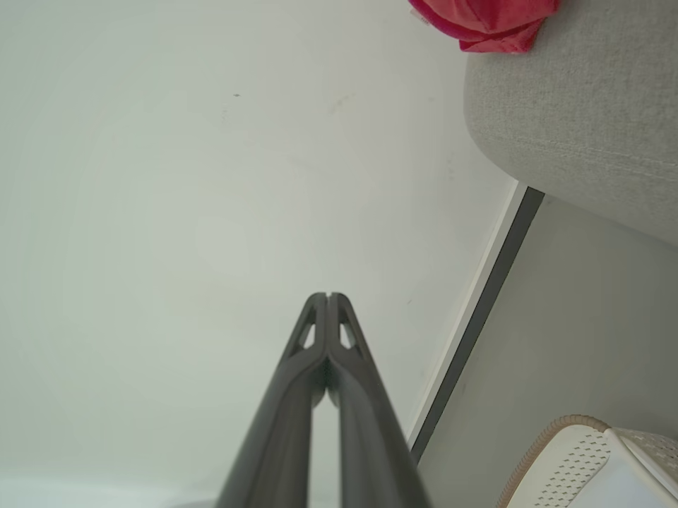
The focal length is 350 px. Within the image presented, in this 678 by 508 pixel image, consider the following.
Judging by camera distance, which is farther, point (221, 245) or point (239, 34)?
point (221, 245)

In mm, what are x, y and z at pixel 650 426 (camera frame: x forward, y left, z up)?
(427, -414, -227)

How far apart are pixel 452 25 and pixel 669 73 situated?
0.15 metres

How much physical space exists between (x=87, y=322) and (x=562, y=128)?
2.777 ft

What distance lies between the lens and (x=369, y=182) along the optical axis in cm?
64.6

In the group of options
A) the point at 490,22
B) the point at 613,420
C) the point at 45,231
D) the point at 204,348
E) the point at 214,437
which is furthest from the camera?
the point at 214,437

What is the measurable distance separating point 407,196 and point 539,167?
38.1 centimetres

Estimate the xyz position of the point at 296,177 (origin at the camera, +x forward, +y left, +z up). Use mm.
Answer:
(627, 77, 136)

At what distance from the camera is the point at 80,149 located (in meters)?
0.57

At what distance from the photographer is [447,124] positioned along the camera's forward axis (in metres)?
0.62

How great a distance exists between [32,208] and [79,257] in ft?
0.36

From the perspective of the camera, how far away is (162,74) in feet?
1.78

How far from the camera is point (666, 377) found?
16.62 inches

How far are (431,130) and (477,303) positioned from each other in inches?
15.06

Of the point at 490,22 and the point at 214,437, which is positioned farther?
the point at 214,437

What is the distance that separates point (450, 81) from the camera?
59.6cm

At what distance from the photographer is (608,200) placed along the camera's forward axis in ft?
0.77

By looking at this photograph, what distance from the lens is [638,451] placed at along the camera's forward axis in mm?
309

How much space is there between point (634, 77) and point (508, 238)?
57.3cm

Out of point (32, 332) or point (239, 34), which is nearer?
point (239, 34)

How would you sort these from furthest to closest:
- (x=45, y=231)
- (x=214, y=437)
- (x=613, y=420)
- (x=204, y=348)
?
(x=214, y=437) → (x=204, y=348) → (x=45, y=231) → (x=613, y=420)

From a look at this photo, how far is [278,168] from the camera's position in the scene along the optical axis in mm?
618

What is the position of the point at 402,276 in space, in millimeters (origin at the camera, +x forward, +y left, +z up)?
(731, -133, -47)
